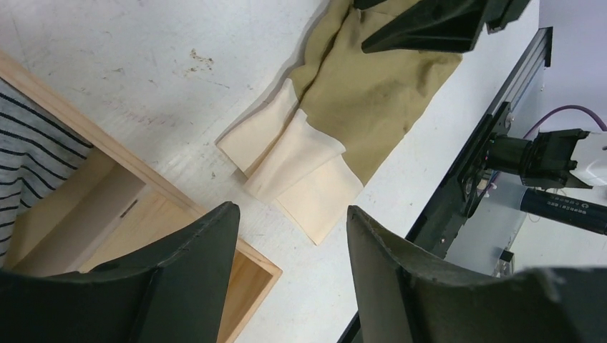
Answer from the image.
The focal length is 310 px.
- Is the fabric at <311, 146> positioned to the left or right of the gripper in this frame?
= right
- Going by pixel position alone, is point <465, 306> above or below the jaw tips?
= below
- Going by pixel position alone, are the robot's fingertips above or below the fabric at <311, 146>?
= below
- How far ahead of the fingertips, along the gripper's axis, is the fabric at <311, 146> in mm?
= 88
